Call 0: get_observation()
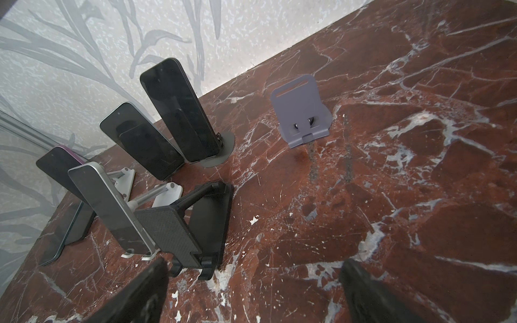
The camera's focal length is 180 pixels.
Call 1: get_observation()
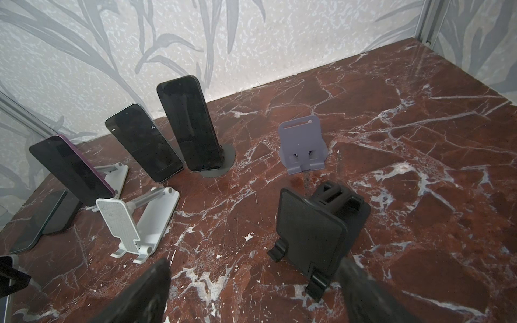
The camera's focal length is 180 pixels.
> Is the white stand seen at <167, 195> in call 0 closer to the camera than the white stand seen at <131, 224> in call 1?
No
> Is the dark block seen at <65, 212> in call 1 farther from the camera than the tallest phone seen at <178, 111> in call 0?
Yes
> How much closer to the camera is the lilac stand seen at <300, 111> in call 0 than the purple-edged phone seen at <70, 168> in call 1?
0.113m
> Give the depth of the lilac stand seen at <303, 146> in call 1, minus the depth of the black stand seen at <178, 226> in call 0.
0.080m
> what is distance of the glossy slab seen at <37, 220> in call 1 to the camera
0.447m
